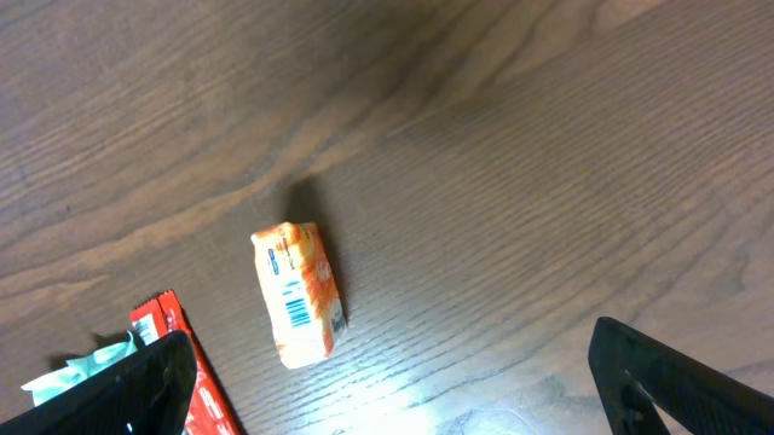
[request] Please report the offset of the barcode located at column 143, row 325 from the fingertips as a signed x, y, z triple in centimetres along the camera axes x right, y down, z forward.
[reply] [-16.2, 4.0, 16.9]
[request] If the gripper's fingertips are the origin and the axes are the camera's (x right, y down, z forward), what are the small orange tissue pack's coordinates in centimetres?
[reply] [-4.3, 0.3, 10.9]
